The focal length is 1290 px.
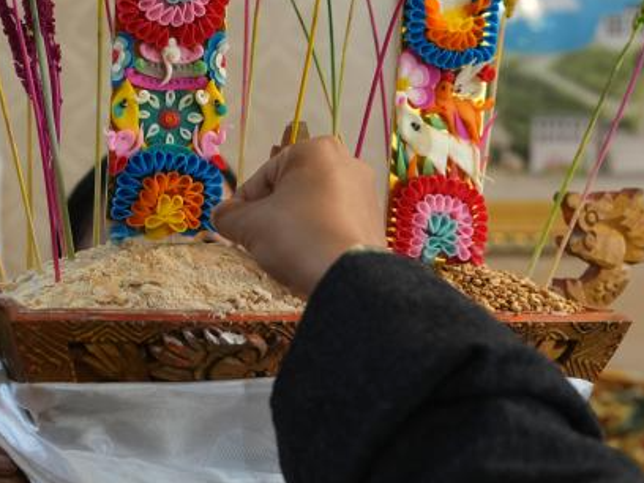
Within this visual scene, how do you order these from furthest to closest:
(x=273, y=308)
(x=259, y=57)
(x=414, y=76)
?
(x=259, y=57)
(x=414, y=76)
(x=273, y=308)

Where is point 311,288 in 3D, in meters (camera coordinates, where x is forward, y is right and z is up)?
(0.61, -0.01, -0.02)

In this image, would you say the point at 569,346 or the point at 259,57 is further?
the point at 259,57

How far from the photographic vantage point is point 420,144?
88 centimetres

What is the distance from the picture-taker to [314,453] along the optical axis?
538 mm

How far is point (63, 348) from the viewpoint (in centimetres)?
76

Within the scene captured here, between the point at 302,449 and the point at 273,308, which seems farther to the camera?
the point at 273,308

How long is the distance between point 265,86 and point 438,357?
9.70 ft

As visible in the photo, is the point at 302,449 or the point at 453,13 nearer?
the point at 302,449

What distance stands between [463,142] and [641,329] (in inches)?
107

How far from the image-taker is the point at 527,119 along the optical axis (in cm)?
343

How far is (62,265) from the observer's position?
81 cm

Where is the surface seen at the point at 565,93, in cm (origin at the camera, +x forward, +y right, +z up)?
(344, 64, 39)

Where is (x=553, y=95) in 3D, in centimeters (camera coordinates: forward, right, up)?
(344, 61, 39)

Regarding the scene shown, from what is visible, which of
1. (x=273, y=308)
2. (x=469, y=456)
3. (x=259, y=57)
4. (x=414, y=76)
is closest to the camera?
(x=469, y=456)

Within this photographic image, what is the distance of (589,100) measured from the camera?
3.48 meters

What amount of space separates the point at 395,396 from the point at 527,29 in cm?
306

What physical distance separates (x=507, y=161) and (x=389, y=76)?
1.55 ft

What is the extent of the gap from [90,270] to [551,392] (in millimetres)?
364

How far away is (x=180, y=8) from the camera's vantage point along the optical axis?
819 millimetres

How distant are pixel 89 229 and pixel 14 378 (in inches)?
19.6

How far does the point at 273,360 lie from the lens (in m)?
0.76

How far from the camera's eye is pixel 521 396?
49 centimetres
